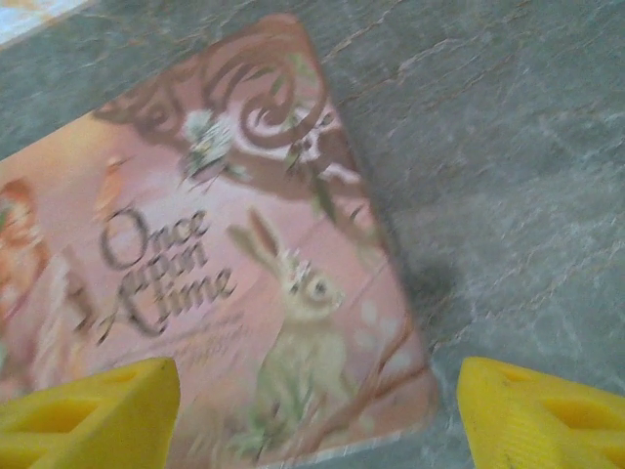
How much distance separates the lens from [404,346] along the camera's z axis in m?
0.132

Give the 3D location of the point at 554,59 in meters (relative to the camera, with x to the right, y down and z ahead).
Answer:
(0.131, -0.095, 0.209)

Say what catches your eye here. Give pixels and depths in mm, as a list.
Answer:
- rabbit-printed lid (244, 283): 152 mm

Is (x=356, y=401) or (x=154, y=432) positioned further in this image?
(x=356, y=401)

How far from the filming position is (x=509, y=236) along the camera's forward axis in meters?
0.205

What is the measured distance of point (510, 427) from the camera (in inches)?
2.76

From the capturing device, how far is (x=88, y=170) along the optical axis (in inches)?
7.19

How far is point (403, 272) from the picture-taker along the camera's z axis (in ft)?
0.720

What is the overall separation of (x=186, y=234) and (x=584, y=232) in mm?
196

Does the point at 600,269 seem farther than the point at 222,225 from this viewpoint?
Yes

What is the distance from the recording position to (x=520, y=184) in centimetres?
20.7

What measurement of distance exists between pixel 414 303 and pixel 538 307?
0.063m

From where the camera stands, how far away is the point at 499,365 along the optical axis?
0.277 ft

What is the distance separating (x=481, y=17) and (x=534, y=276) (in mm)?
153

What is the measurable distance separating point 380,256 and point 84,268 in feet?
0.449

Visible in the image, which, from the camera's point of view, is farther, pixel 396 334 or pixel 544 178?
pixel 544 178

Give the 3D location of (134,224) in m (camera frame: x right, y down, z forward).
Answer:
(-0.082, -0.003, 0.171)

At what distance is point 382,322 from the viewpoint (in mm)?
135
